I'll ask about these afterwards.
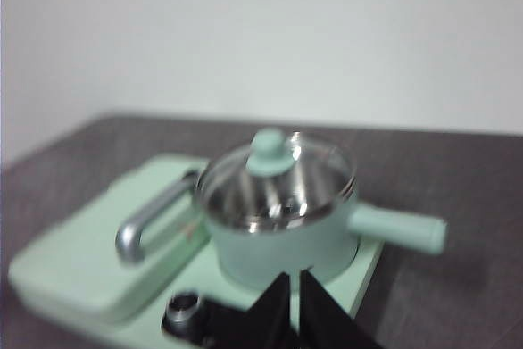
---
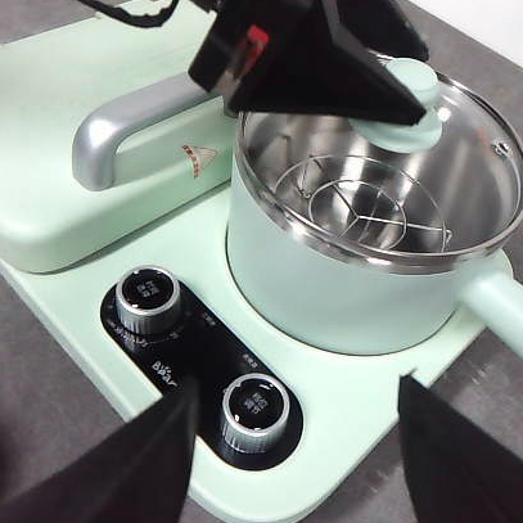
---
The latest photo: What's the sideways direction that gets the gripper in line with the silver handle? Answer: left
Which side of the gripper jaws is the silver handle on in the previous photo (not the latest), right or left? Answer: left
